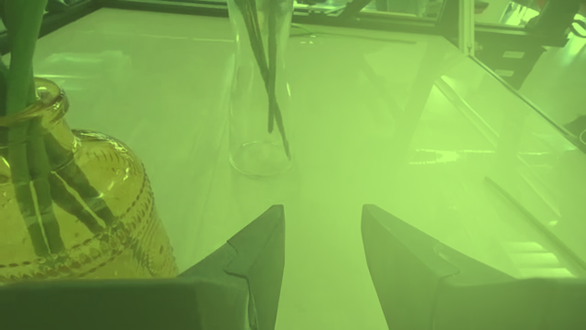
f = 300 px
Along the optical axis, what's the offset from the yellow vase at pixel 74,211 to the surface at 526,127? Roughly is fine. By about 25 cm.
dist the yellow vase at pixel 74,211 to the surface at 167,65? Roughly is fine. Somewhere around 38 cm.
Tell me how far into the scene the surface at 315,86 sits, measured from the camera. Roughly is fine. Close to 41 cm.
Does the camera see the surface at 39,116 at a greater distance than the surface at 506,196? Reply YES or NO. NO
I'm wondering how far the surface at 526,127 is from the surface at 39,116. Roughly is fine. Best guess: 45 cm.
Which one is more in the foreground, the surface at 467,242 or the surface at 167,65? The surface at 467,242, it seems.
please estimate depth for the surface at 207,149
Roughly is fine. Approximately 29 cm.
